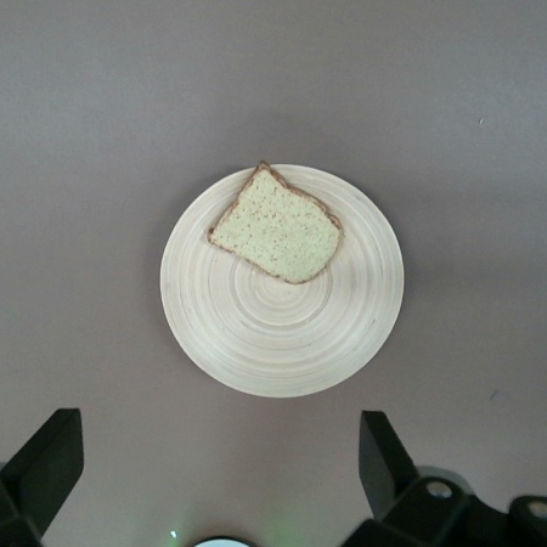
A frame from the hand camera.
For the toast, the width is 14.1 cm.
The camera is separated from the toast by 56.4 cm.
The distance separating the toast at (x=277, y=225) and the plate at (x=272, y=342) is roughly 16.4 cm.
